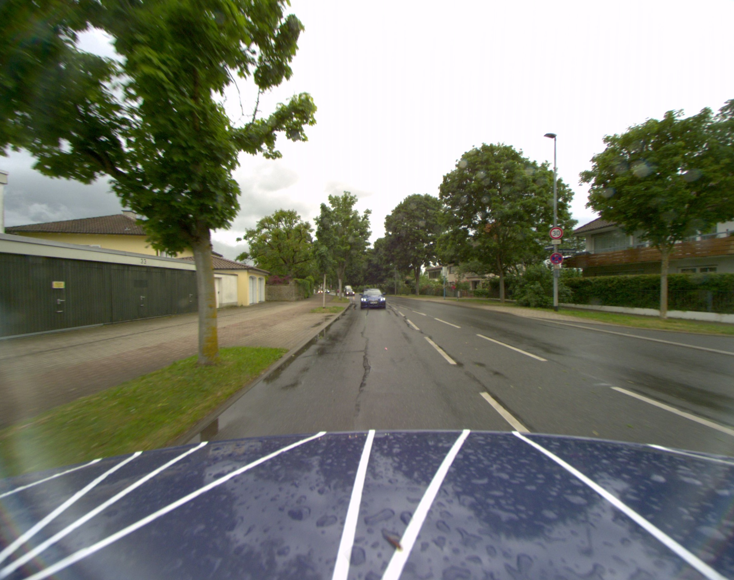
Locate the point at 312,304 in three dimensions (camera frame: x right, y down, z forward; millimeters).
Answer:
(-4824, 1269, 25047)

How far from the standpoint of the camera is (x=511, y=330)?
9.58 meters

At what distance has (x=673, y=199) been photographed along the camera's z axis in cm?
926

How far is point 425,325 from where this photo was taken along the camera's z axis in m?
11.4

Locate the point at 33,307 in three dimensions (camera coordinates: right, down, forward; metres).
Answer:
(-9.67, 0.51, 8.34)

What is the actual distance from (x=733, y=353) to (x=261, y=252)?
117 ft

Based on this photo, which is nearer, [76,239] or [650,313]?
[650,313]

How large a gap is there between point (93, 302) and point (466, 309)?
18.0 metres

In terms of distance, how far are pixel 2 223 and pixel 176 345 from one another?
12.0 meters

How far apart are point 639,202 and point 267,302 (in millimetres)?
24546

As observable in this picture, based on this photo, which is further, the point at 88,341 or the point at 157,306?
the point at 157,306

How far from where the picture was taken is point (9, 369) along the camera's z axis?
554cm

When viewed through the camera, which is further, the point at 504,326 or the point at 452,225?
the point at 452,225

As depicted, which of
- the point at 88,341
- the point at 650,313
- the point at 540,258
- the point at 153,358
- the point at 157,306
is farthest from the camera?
the point at 540,258

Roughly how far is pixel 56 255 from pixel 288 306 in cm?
1399

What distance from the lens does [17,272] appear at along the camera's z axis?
7972 millimetres

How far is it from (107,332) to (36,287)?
223cm

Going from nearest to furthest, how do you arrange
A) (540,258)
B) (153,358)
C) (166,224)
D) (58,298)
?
1. (166,224)
2. (153,358)
3. (58,298)
4. (540,258)

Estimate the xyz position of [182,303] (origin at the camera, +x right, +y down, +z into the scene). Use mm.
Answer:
(-9443, 702, 14572)

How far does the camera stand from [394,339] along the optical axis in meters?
8.70

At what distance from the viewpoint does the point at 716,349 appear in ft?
20.2

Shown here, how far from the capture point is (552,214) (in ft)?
57.0

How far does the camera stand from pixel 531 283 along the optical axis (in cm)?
1697
